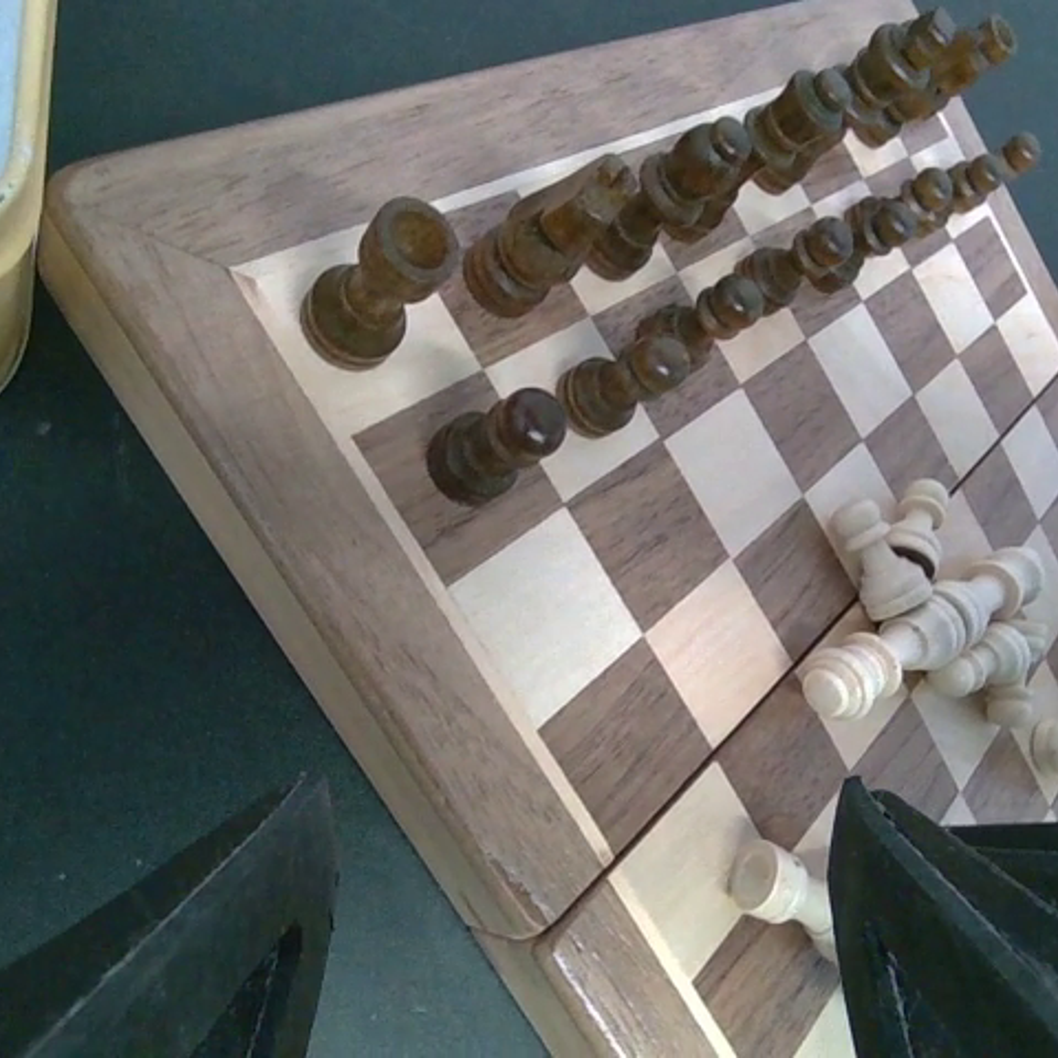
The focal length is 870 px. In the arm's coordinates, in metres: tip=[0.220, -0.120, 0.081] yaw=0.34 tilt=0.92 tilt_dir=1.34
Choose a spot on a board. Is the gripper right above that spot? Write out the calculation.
Board: at (536, 662)
Going straight down, the gripper lands at: (345, 814)
Gap right in the picture ≈ 0.025 m
Gap up in the picture ≈ 0.027 m
Picture right, in the arm's axes = (cos(yaw), sin(yaw)) = (cos(0.34), sin(0.34)) = (0.943, 0.333)
Picture up, in the arm's axes = (-sin(yaw), cos(yaw)) = (-0.333, 0.943)
Move = gap right × picture right + gap up × picture up = 0.025 × (0.943, 0.333) + 0.027 × (-0.333, 0.943) = (0.015, 0.034) m
Goal = tip + move = (0.220, -0.120) + (0.015, 0.034) = (0.235, -0.086) m
Length of the move = √(0.015² + 0.034²) = 0.037 m
Lined up (within 0.02 m)? 0.037 ≥ 0.02, so no
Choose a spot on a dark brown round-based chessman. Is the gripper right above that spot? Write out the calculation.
Dark brown round-based chessman: at (353, 303)
Going straight down, the gripper lands at: (345, 814)
Gap right in the picture ≈ -0.019 m
Gap up in the picture ≈ 0.078 m
Picture right, in the arm's axes = (cos(yaw), sin(yaw)) = (cos(0.34), sin(0.34)) = (0.943, 0.333)
Picture up, in the arm's axes = (-sin(yaw), cos(yaw)) = (-0.333, 0.943)
Move = gap right × picture right + gap up × picture up = -0.019 × (0.943, 0.333) + 0.078 × (-0.333, 0.943) = (-0.044, 0.067) m
Goal = tip + move = (0.220, -0.120) + (-0.044, 0.067) = (0.176, -0.053) m
Length of the move = √((-0.044)² + 0.067²) = 0.080 m
Lined up (within 0.02 m)? 0.080 ≥ 0.02, so no
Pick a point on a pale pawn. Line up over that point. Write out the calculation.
Pale pawn: at (776, 891)
Going straight down, the gripper lands at: (345, 814)
Gap right in the picture ≈ 0.071 m
Gap up in the picture ≈ -0.013 m
Picture right, in the arm's axes = (cos(yaw), sin(yaw)) = (cos(0.34), sin(0.34)) = (0.943, 0.333)
Picture up, in the arm's axes = (-sin(yaw), cos(yaw)) = (-0.333, 0.943)
Move = gap right × picture right + gap up × picture up = 0.071 × (0.943, 0.333) + (-0.013) × (-0.333, 0.943) = (0.071, 0.011) m
Goal = tip + move = (0.220, -0.120) + (0.071, 0.011) = (0.291, -0.109) m
Length of the move = √(0.071² + 0.011²) = 0.072 m
Lined up to begin with (within 0.02 m)? 0.072 ≥ 0.02, so no
